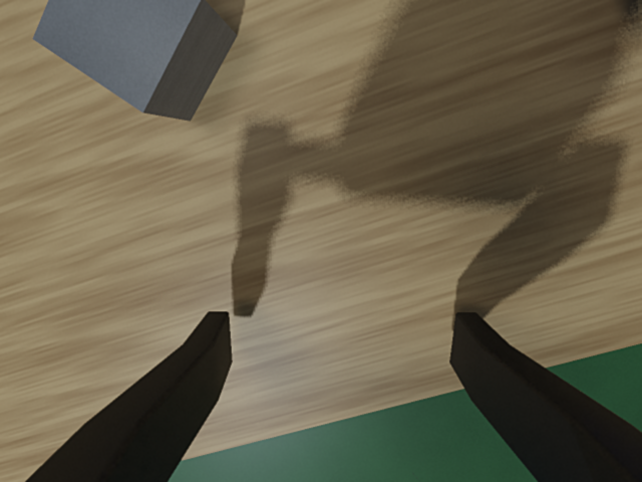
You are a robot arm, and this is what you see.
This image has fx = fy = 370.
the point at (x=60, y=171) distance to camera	0.140 m.
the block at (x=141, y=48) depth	0.097 m.
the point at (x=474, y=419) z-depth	0.159 m.
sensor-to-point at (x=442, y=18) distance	0.122 m.
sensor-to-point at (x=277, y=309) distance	0.150 m.
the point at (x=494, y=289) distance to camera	0.143 m.
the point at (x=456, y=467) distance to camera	0.165 m.
